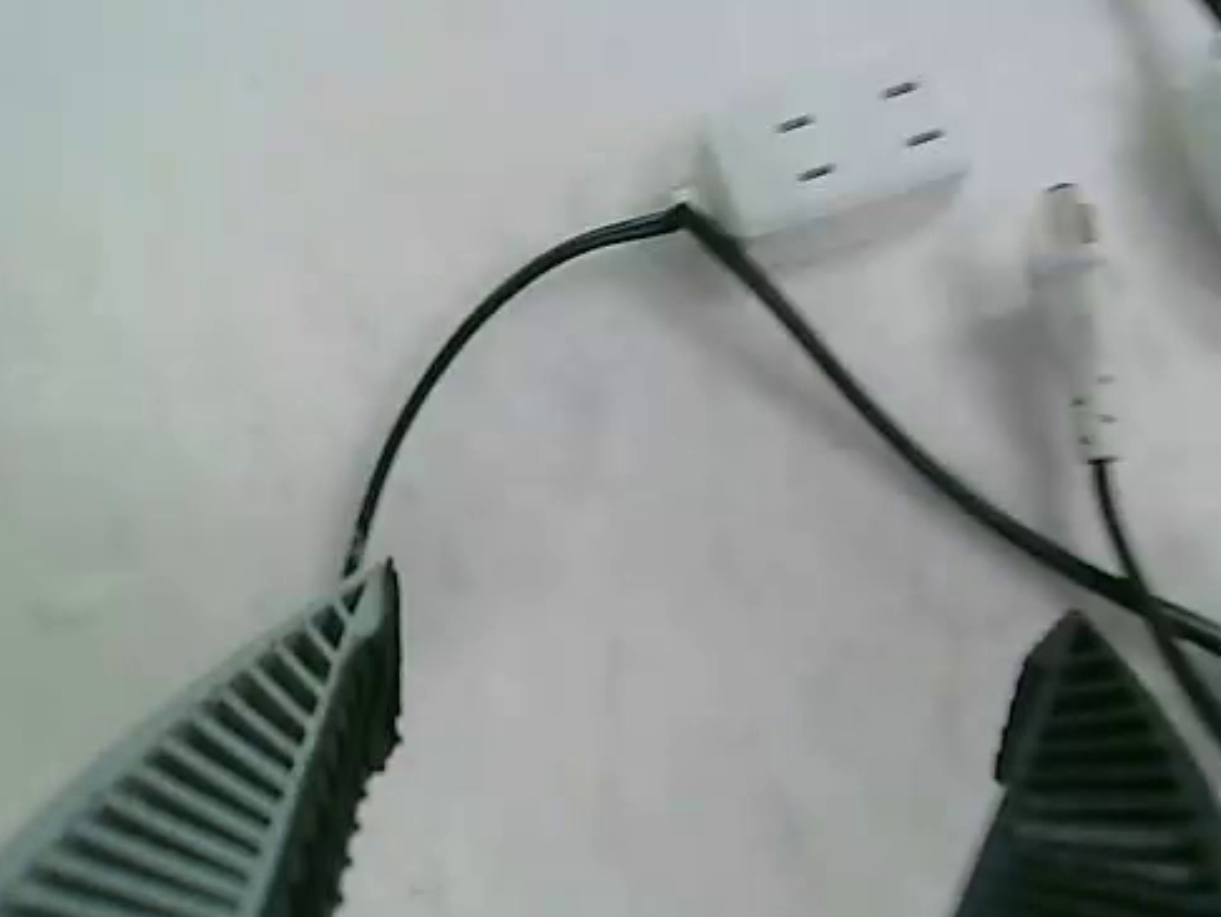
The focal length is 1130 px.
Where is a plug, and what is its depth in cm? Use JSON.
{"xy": [830, 162], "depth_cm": 22.7}
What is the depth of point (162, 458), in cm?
23.4
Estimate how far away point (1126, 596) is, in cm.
20.4
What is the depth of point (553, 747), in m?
0.208
